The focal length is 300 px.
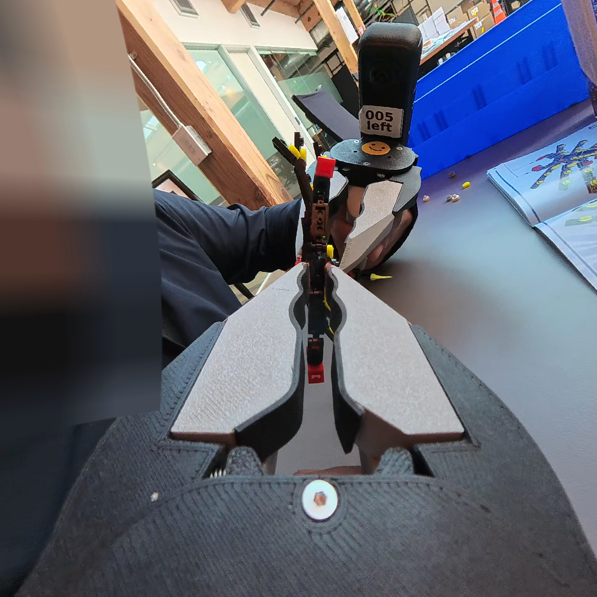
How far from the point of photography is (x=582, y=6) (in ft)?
0.706

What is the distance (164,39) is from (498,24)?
1032 millimetres

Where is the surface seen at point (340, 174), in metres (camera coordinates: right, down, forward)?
(0.036, -0.104, 0.246)

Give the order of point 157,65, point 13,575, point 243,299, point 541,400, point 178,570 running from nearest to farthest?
point 178,570 → point 541,400 → point 13,575 → point 157,65 → point 243,299

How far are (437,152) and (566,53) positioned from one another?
151 millimetres

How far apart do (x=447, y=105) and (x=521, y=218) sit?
21.1 cm

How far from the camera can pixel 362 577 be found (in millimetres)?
42

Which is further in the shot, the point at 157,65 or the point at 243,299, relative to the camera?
the point at 243,299

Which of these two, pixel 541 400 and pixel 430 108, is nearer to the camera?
pixel 541 400

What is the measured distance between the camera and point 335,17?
412.7 centimetres

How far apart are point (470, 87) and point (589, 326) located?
0.332m

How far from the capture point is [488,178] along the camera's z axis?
0.318 meters

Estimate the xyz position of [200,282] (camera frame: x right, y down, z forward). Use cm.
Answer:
(-12.8, -2.2, 40.4)

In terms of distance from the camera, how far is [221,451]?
63 millimetres

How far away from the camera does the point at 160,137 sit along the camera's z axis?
3669 millimetres

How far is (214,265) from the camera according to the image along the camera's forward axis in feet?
1.524

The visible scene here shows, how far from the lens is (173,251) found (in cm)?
40.0

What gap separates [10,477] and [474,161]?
554 mm

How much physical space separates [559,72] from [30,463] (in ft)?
2.000

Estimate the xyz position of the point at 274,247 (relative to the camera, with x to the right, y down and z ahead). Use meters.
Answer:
(-0.038, -0.085, 0.491)

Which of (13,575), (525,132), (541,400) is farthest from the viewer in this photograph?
(525,132)

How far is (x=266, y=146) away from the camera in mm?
4484

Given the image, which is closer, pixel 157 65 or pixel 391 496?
pixel 391 496
